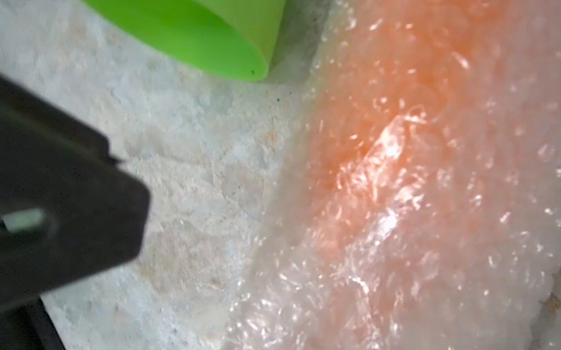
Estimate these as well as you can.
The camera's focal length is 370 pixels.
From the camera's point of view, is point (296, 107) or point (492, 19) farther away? Point (296, 107)
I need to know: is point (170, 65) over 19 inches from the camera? No
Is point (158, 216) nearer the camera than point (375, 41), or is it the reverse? Point (375, 41)
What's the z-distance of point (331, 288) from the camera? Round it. 4 inches
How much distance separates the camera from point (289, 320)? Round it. 4 inches
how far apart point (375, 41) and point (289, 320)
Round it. 3 inches
